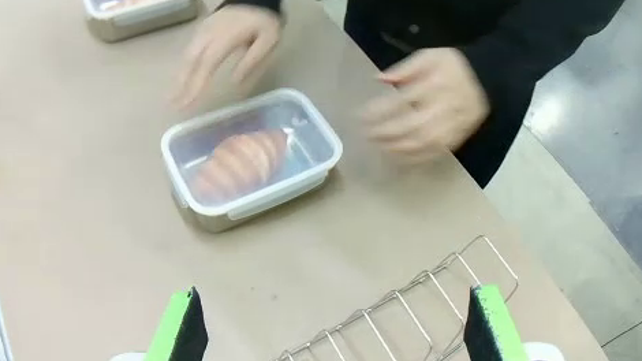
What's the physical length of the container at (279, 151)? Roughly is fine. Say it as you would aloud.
One hundred ninety-seven millimetres.
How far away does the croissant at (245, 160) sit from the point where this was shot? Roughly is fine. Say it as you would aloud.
Five hundred sixty-two millimetres.
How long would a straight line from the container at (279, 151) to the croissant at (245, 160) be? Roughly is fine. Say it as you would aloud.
Fifty-three millimetres.
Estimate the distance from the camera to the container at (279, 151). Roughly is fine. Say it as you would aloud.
Five hundred ninety-seven millimetres.
